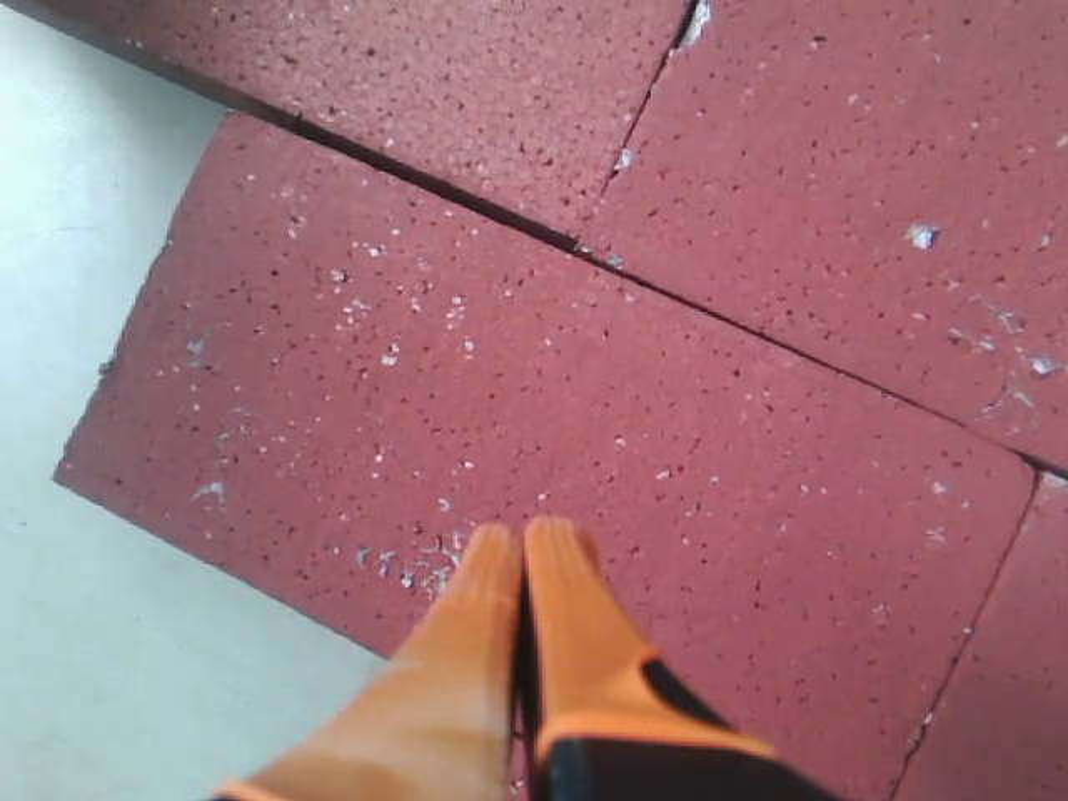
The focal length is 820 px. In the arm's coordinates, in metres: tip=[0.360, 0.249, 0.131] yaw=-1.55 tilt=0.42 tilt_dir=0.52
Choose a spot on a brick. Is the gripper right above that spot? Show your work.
Brick: at (361, 371)
Where the gripper would land: (599, 489)
Gap right in the image ≈ -0.066 m
Gap up in the image ≈ 0.029 m
Image right, in the arm's axes = (cos(yaw), sin(yaw)) = (cos(-1.55), sin(-1.55)) = (0.021, -1.000)
Image up, in the arm's axes = (-sin(yaw), cos(yaw)) = (1.000, 0.021)
Move = gap right · image right + gap up · image up = -0.066 · (0.021, -1.000) + 0.029 · (1.000, 0.021) = (0.028, 0.067) m
Target = tip + move = (0.360, 0.249) + (0.028, 0.067) = (0.388, 0.316) m
Length of the move = √(0.028² + 0.067²) = 0.073 m
Lined up (within 0.02 m)? 0.073 ≥ 0.02, so no
